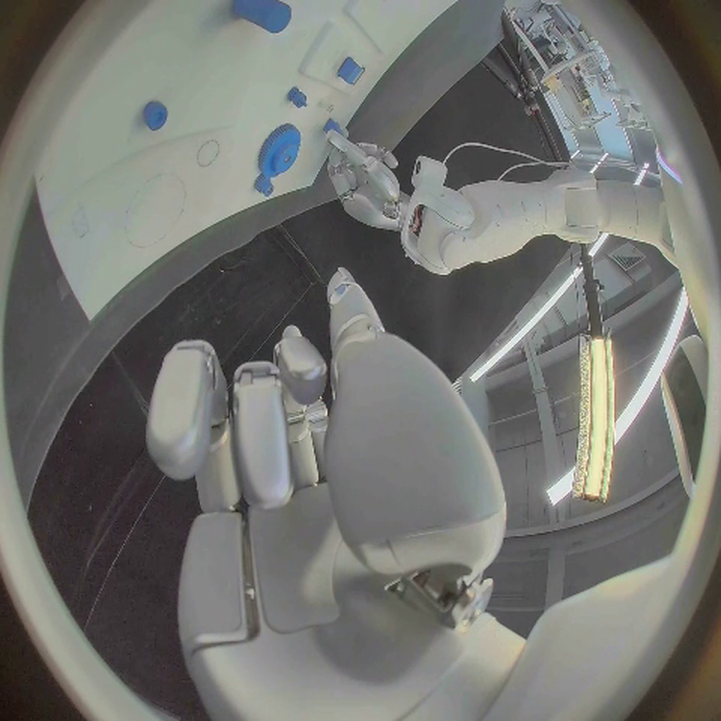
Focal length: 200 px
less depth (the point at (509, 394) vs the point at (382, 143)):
The point at (382, 143).
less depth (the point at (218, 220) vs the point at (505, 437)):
The point at (218, 220).
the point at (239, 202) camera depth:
21.4 centimeters.
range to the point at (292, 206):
35.8 centimeters.
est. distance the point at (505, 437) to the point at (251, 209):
331.4 centimeters.
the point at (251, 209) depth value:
25.2 centimeters.
